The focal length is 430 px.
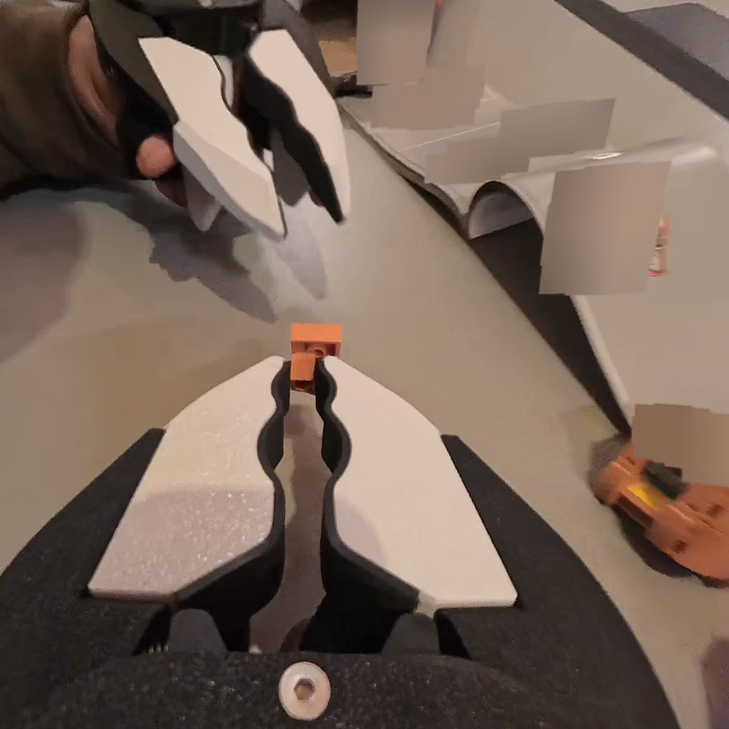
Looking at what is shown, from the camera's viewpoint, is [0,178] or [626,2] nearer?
[0,178]

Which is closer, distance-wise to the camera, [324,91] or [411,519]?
[411,519]

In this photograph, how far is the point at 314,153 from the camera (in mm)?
188

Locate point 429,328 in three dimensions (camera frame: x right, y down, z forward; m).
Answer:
(0.032, -0.018, 0.245)

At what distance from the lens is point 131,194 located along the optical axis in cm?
29.4

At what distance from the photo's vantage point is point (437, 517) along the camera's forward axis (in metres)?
0.078

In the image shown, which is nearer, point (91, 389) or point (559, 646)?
point (559, 646)

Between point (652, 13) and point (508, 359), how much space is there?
19.29 inches

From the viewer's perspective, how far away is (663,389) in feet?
0.731

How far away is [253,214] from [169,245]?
12.9 cm

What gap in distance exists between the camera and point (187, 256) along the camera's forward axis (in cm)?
26.3

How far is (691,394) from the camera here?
0.227 m

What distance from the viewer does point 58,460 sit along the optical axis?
0.180 meters

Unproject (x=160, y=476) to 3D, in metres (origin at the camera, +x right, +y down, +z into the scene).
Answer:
(-0.040, 0.022, 0.077)

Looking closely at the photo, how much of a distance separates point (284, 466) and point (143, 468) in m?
0.116

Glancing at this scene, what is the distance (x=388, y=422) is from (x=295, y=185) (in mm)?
170

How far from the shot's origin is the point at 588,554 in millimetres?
184
